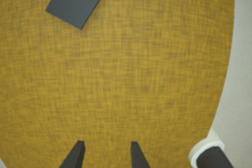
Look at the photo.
> Tell me whether the tile at <74, 1> is left or right of the end effector.
I'd say left.
> remaining fingertip advance to the tile at <74, 1>? In cm, please.
The tile at <74, 1> is 8 cm ahead.
